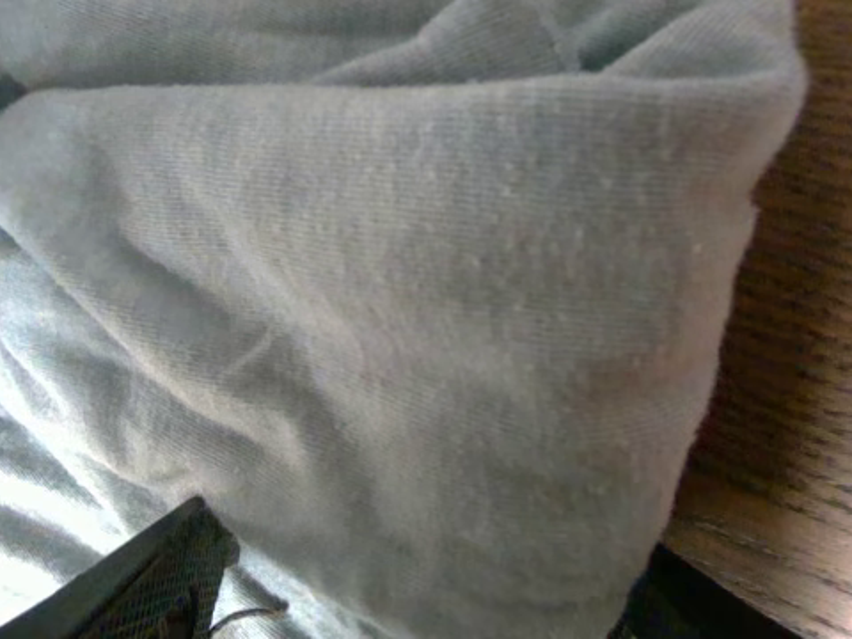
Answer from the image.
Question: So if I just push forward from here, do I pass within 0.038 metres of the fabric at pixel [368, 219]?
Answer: No

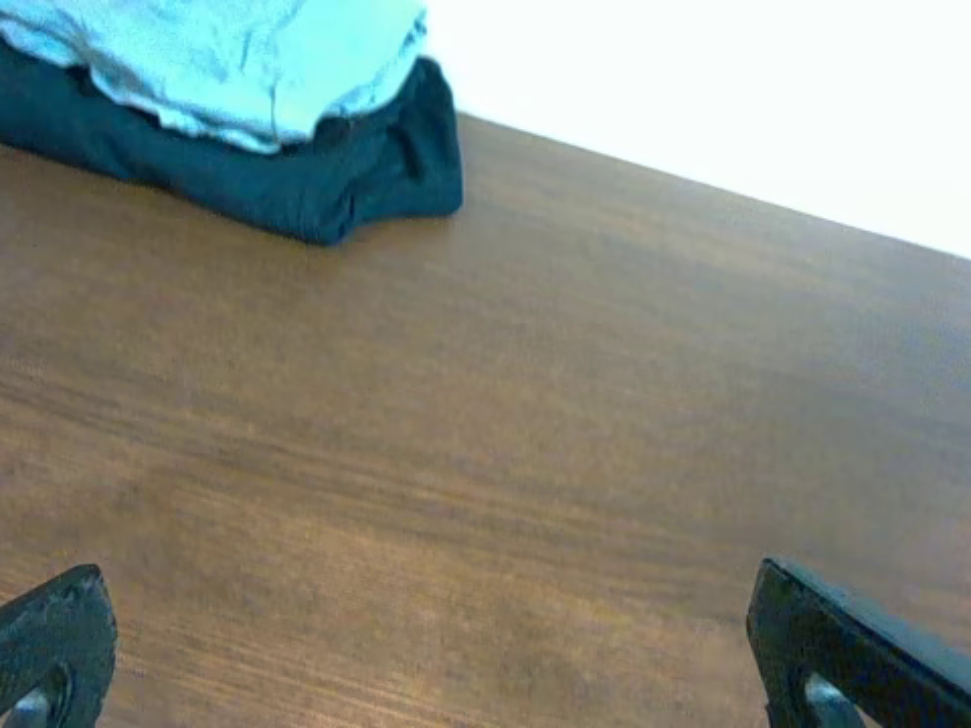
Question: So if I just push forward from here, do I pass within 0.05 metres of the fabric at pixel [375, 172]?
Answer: Yes

